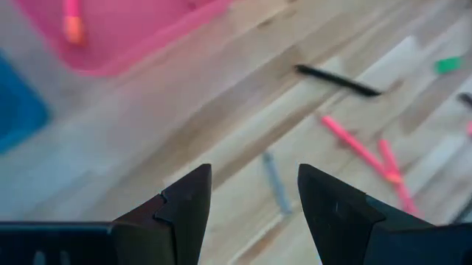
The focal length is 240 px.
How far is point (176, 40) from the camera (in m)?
0.262
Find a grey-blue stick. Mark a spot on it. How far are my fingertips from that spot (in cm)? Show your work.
Where the fingertips would meet: pixel (259, 176), depth ≈ 11.0 cm
Grey-blue stick: pixel (268, 157), depth ≈ 30.1 cm
Ahead = object depth − fingertip depth = 30.1 − 11.0 = 19.1 cm
Right of the fingertips ≈ 2.8 cm
Down from the fingertips ≈ 1.0 cm
Distance = √(ahead² + right² + down²) = √(19.1² + 2.8² + 1.0²) = 19.3 cm
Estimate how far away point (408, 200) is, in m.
0.381
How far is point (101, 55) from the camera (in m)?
0.239
